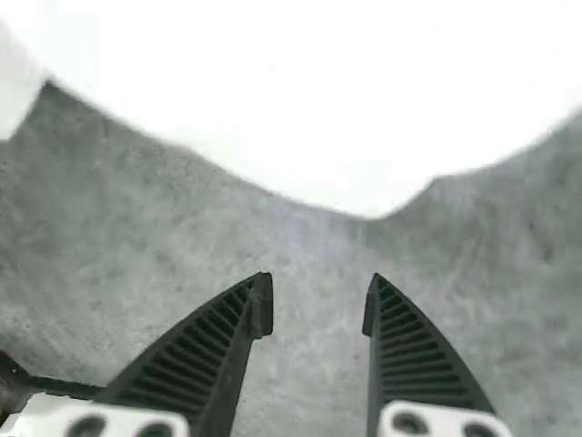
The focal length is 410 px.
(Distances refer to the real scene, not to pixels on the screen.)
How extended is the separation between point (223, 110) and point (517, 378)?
175 millimetres

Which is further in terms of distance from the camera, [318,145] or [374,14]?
[318,145]

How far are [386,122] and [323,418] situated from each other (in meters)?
0.17

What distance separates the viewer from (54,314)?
20.1cm

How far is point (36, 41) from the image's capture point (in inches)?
5.08

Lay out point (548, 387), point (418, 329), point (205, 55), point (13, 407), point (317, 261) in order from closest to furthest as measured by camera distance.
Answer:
1. point (418, 329)
2. point (205, 55)
3. point (317, 261)
4. point (548, 387)
5. point (13, 407)

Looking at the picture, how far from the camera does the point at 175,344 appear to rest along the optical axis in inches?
3.78

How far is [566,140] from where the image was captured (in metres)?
0.13

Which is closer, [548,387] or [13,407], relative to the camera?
[548,387]

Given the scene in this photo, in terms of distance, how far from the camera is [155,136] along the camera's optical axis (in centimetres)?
14.3

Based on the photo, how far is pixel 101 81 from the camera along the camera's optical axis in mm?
134

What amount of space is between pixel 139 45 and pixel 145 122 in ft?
0.08

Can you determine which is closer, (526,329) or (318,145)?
(318,145)

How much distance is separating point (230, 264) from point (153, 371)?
8.4cm

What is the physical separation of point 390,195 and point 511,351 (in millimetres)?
97

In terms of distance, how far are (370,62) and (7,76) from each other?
0.12 meters

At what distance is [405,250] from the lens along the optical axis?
0.518 feet

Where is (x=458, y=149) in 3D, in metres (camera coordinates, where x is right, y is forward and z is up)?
(0.052, 0.134, 0.022)

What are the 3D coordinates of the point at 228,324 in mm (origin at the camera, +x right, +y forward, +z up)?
(-19, 107, -27)

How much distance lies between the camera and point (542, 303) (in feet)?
0.54

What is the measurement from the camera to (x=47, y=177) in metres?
0.16

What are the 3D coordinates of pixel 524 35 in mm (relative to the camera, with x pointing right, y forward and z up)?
(62, 114, 51)

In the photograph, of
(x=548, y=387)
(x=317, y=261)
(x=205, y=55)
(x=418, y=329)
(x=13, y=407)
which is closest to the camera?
(x=418, y=329)
